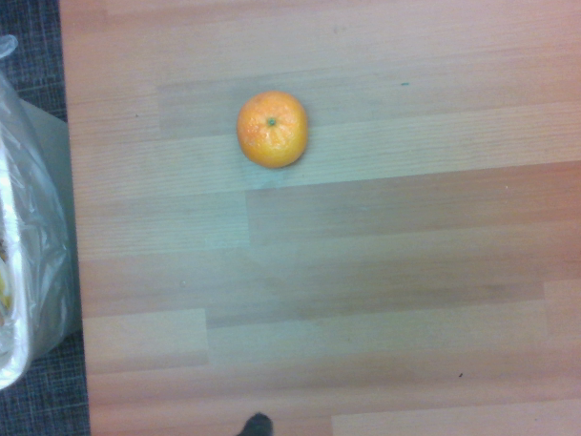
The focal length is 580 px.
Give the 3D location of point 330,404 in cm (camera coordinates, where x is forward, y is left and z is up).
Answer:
(42.8, -2.9, -13.7)

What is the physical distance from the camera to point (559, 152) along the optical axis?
0.43 metres

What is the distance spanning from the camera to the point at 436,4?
1.428 ft

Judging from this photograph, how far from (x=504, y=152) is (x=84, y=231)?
320mm

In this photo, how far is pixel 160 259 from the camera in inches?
17.23

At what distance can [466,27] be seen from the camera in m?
0.43

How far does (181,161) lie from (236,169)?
1.65 inches

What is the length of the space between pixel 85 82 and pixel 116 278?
151 mm

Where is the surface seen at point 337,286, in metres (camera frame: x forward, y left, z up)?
(0.431, -0.035, -0.051)

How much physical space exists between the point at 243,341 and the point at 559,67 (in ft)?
1.02

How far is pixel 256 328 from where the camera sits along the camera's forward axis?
1.420ft

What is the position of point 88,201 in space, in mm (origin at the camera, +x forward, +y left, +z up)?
(442, 153, 12)

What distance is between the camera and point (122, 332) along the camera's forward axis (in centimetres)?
43.7

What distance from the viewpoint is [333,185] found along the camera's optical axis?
1.425 ft

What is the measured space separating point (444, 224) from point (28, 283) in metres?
0.35

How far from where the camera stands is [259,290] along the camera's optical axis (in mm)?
434

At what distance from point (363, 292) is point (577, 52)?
23.8 cm

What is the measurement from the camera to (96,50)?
0.45 metres
